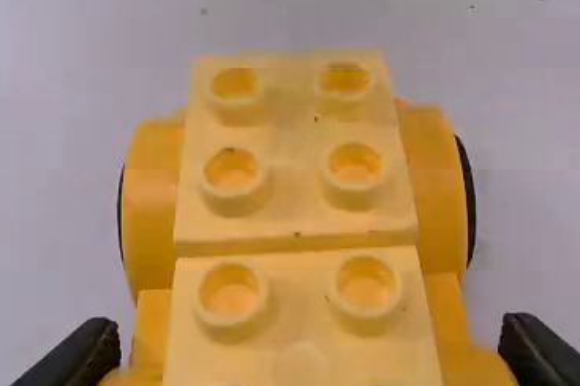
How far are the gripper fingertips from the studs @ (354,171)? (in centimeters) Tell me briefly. Straight-line range from the fingertips to the studs @ (354,171): 3.0 cm.
